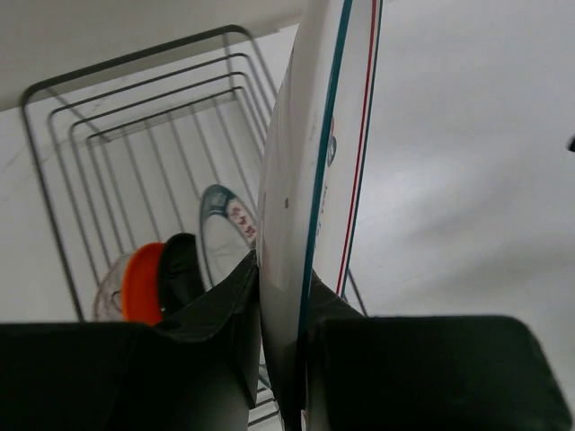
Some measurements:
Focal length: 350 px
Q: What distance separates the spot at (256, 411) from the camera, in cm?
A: ~41.4 centimetres.
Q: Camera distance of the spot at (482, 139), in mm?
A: ~489 millimetres.
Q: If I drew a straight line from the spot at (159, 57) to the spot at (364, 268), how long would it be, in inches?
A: ~15.6 inches.
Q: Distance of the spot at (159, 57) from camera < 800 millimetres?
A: Yes.
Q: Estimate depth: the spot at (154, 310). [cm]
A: ~31.3 centimetres.
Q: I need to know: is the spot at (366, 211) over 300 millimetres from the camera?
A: Yes.
